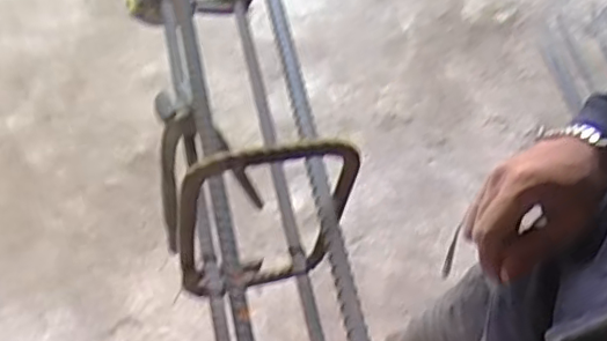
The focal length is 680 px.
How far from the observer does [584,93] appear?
1874mm

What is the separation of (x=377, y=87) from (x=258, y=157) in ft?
5.127

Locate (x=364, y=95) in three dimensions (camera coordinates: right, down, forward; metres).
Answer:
(0.166, -0.205, 1.856)

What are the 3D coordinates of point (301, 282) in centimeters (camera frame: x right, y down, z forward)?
(-0.1, 7.5, 45.5)

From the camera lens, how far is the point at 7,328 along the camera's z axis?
150.7 centimetres

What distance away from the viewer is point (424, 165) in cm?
171.6

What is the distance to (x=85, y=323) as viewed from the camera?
148.6 cm

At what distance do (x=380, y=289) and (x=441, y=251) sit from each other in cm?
19.0

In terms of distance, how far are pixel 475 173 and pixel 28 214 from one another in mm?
1099

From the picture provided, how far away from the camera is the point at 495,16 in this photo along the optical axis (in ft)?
6.665

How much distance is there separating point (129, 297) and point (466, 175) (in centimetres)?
86.5

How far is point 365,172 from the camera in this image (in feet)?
5.502

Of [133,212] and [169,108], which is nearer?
[169,108]

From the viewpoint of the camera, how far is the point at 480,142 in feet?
5.716

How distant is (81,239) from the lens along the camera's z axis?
64.72 inches

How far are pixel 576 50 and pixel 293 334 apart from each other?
1.184 m

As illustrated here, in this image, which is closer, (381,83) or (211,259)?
(211,259)

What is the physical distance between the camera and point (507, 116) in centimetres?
178.3

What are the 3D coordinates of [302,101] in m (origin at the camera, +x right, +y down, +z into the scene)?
(0.000, -0.041, 0.399)

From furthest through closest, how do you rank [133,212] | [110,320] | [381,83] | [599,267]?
[381,83]
[133,212]
[110,320]
[599,267]

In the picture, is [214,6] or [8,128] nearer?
[214,6]

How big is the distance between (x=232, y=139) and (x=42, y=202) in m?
0.496

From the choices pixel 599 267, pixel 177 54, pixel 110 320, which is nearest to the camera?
pixel 599 267
